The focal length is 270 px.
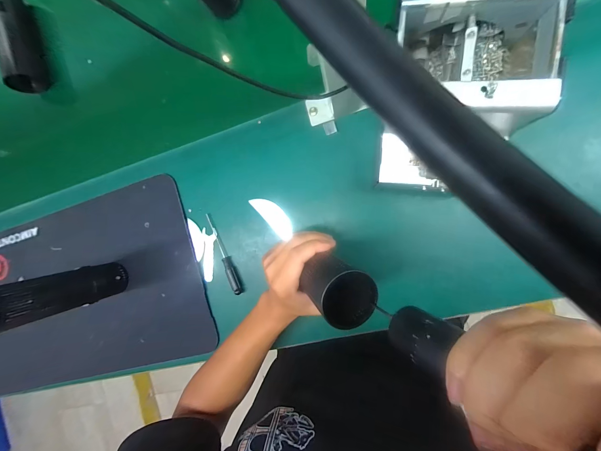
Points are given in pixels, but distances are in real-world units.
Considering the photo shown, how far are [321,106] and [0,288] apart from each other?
0.440 m

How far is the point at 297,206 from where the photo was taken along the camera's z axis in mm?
403

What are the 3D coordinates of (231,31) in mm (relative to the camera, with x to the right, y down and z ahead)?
(-119, -335, 458)

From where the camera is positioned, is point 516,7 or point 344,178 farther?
point 344,178

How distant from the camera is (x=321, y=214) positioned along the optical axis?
39.1cm

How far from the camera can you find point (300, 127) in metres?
0.389

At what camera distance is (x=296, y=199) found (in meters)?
0.404

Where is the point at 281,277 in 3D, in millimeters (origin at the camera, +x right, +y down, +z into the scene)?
(-20, 54, 277)

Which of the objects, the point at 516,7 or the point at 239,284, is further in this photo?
the point at 239,284

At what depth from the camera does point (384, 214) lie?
0.378 m

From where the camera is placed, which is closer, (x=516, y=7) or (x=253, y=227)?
(x=516, y=7)

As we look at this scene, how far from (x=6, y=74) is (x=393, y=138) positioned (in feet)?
2.209

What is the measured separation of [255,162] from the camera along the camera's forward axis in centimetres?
41.5

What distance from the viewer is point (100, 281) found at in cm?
39.1

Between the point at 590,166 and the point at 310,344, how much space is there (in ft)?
1.424

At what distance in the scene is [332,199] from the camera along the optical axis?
38.9 cm

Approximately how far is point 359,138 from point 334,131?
3.7cm

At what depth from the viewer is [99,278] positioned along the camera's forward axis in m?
0.388

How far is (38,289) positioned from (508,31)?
21.86 inches

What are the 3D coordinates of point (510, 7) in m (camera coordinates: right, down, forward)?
(0.181, -0.188, 0.229)

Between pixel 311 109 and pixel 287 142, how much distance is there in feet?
0.190
